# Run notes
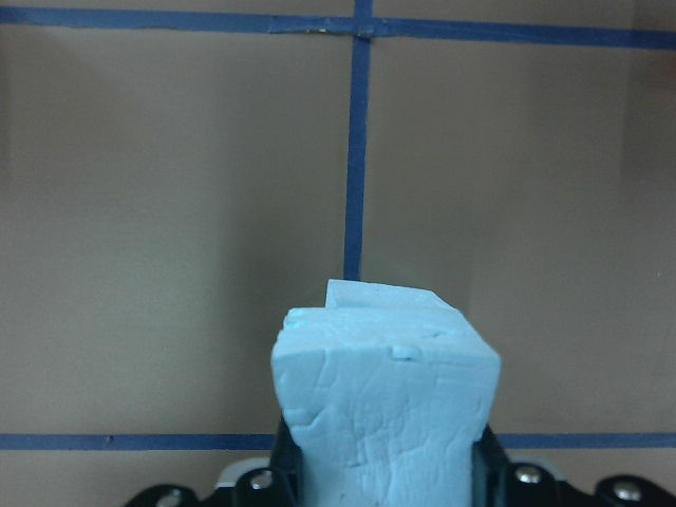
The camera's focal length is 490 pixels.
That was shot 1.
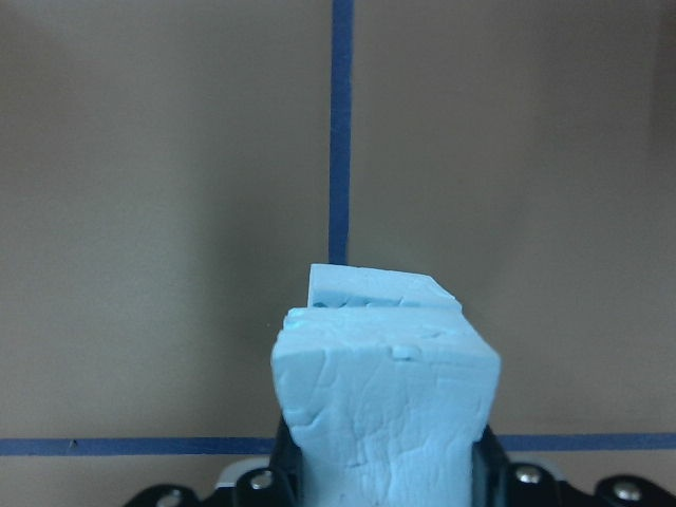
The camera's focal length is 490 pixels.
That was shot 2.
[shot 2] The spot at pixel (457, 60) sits 23 centimeters from the camera.
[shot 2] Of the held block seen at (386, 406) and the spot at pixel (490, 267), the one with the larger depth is the spot at pixel (490, 267).
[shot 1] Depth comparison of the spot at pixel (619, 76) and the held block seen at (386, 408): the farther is the spot at pixel (619, 76).
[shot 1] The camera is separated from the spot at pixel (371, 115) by 27 centimeters.
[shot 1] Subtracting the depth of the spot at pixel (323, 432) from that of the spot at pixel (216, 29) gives 13 centimeters.
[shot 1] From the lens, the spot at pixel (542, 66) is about 27 centimeters away.
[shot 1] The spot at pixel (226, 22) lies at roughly 26 centimeters from the camera.
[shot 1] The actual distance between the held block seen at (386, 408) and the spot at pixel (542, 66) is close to 22 centimeters.
